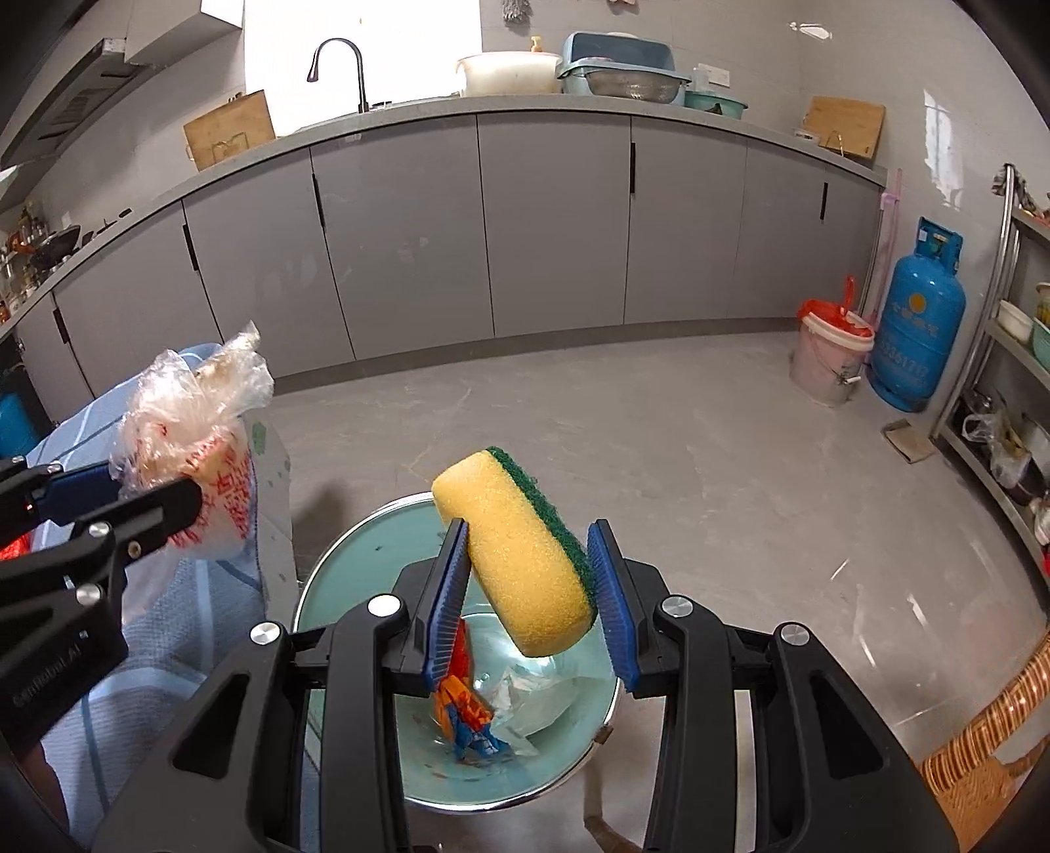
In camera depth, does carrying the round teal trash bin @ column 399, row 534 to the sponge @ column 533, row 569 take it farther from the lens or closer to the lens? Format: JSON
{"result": "closer"}

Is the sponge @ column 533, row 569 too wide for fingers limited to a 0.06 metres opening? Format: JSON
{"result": false}

